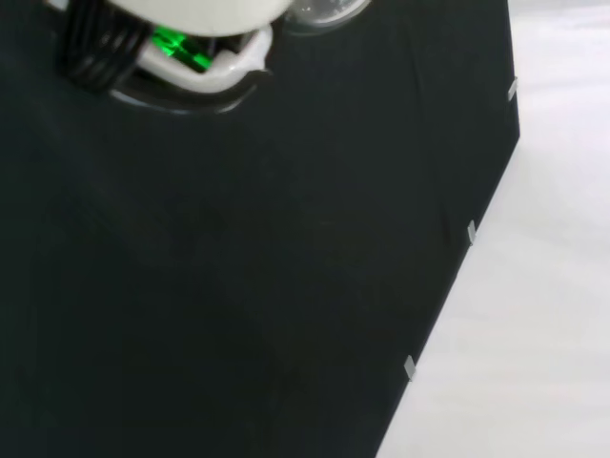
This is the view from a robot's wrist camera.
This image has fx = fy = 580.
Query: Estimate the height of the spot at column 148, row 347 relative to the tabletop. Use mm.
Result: 0
